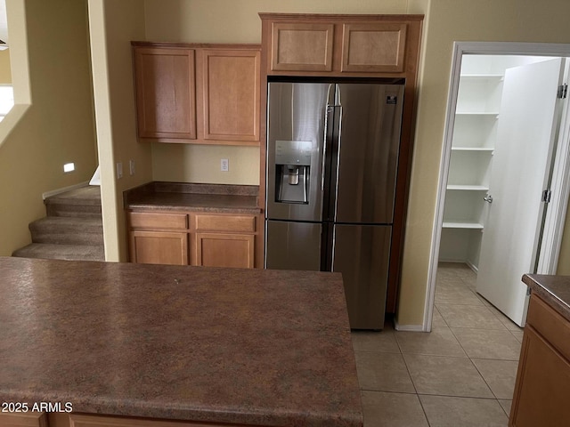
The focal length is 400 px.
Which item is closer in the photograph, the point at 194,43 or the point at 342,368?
the point at 342,368

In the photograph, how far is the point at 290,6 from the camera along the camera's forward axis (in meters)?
3.29

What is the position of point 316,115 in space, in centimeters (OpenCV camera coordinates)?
(22, -67, 273)

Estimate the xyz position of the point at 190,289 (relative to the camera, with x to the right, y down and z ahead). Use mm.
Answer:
(-351, 282, 1480)

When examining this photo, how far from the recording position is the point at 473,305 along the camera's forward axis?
3.58 metres

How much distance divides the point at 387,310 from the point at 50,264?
2.37 m

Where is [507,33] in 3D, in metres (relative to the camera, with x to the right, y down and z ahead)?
(1.44, -1.17, 2.60)

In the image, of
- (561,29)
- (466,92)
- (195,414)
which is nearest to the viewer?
(195,414)

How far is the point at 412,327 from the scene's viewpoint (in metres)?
3.10

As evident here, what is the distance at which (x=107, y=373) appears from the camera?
38.4 inches

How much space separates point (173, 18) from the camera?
3.40 meters

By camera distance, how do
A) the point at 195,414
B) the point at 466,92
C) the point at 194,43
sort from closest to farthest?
1. the point at 195,414
2. the point at 194,43
3. the point at 466,92

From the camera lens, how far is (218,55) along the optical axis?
3.17 metres

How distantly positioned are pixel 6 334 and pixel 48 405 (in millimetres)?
339

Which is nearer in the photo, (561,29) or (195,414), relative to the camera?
(195,414)

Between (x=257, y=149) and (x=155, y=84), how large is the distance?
1.00m

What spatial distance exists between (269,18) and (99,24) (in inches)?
45.9

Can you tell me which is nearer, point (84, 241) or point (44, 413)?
point (44, 413)

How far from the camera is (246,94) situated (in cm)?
321

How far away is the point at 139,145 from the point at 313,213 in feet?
5.41

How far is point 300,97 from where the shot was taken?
2707 millimetres

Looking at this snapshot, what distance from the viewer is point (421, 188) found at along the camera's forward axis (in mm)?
2863

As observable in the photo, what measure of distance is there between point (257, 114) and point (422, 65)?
1279mm
